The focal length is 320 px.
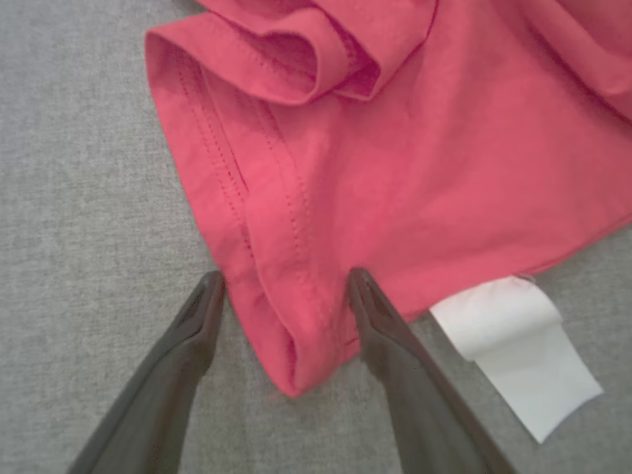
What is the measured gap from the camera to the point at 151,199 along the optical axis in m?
0.100

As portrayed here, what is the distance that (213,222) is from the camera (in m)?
0.097

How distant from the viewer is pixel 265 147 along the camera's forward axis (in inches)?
4.04

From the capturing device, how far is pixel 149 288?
0.093 meters

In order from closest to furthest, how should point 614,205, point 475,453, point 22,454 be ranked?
1. point 475,453
2. point 22,454
3. point 614,205

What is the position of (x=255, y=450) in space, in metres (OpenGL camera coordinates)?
(-0.017, -0.060, -0.086)

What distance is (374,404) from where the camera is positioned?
93 millimetres

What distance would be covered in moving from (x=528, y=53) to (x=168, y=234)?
143 millimetres

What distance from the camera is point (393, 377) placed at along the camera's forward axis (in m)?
0.075

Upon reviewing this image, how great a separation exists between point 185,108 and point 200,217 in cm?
4.0

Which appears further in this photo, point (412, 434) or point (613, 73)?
point (613, 73)

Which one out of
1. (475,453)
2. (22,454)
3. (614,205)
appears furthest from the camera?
(614,205)

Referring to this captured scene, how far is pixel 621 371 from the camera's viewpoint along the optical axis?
4.16 inches

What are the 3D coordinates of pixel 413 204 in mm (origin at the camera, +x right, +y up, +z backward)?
(29, 10, -102)

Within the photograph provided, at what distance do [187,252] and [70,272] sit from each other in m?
0.037

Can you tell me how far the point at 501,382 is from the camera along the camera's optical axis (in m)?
0.100

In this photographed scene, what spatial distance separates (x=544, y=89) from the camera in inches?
4.79

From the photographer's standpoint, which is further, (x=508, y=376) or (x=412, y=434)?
(x=508, y=376)

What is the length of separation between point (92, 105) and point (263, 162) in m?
0.068

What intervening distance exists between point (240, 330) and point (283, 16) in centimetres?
10.1

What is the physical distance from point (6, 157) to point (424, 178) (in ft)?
0.458

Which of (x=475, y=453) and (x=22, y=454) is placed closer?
(x=475, y=453)

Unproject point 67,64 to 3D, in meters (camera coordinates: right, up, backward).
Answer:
(-0.094, 0.066, -0.112)
